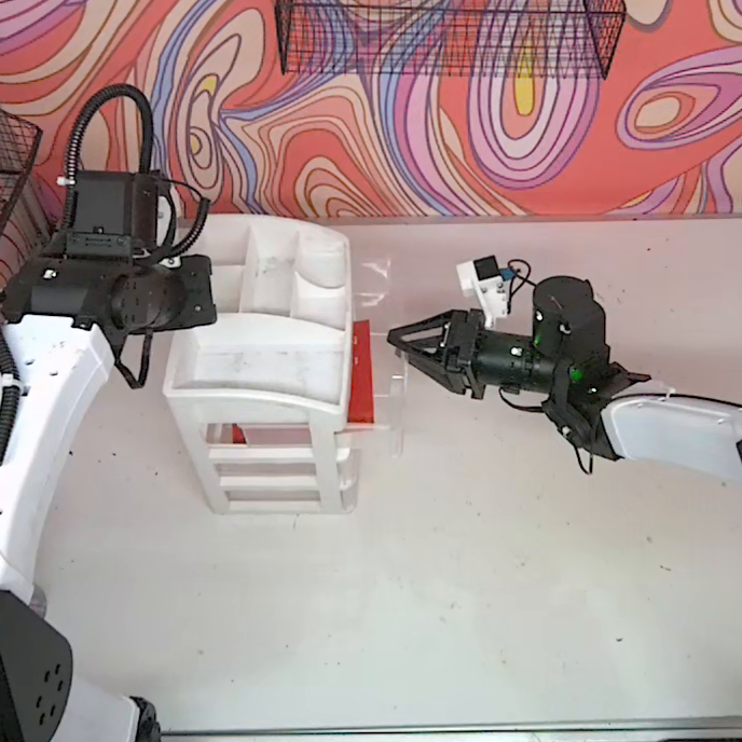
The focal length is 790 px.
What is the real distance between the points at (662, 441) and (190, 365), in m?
0.464
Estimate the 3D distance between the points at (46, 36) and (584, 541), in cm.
91.4
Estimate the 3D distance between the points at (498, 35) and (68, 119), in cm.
61.2
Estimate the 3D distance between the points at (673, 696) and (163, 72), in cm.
96.8
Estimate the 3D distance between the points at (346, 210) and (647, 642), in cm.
73.5
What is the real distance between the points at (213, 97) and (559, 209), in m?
0.555
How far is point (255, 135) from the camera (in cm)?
114.9
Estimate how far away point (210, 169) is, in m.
1.195
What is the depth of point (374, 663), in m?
0.830
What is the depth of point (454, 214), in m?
1.259
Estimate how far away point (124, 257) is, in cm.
59.9
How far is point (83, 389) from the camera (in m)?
0.523
